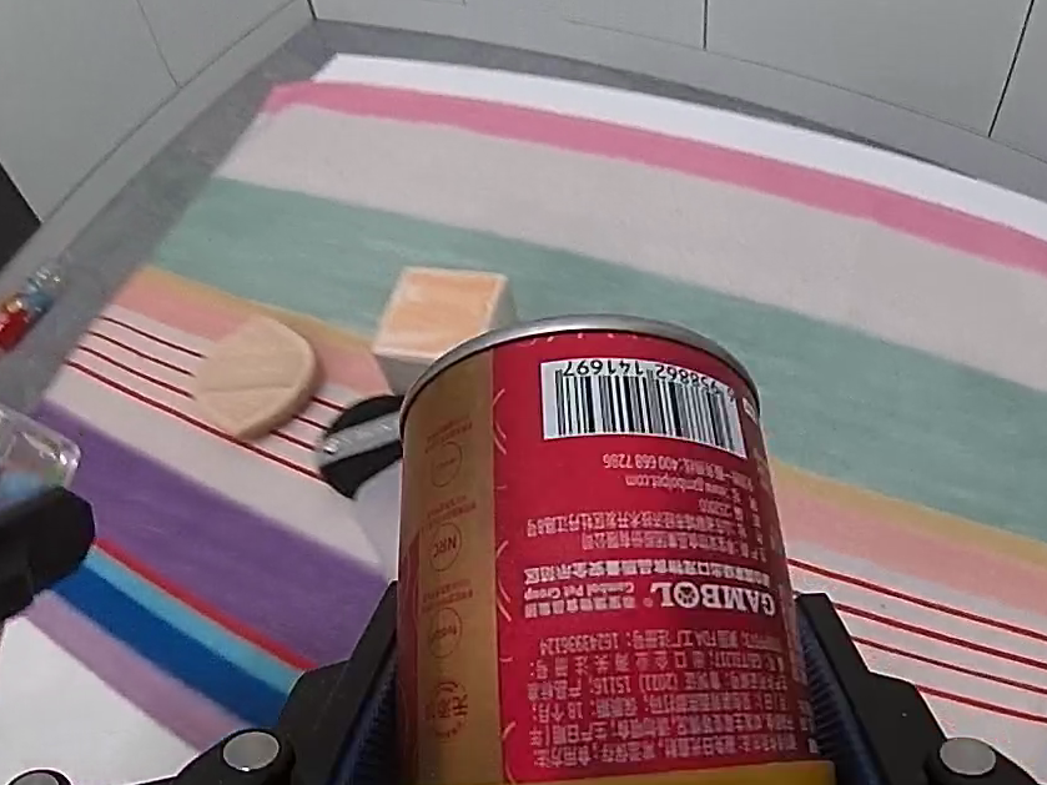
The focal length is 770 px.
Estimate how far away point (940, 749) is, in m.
0.074
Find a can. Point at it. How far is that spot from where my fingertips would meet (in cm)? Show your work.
Where the fingertips would meet: at (606, 619), depth ~ 12.9 cm
Can: at (600, 675), depth ~ 7.6 cm
Forward = object depth - fingertip depth = 7.6 - 12.9 = -5.3 cm
Right of the fingertips ~ -0.1 cm
Down from the fingertips ~ -0.9 cm
Straight-line distance = sqrt(forward**2 + right**2 + down**2) = sqrt((-5.3)**2 + (-0.1)**2 + (-0.9)**2) = 5.4 cm
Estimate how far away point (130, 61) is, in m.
1.097
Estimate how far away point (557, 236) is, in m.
0.419
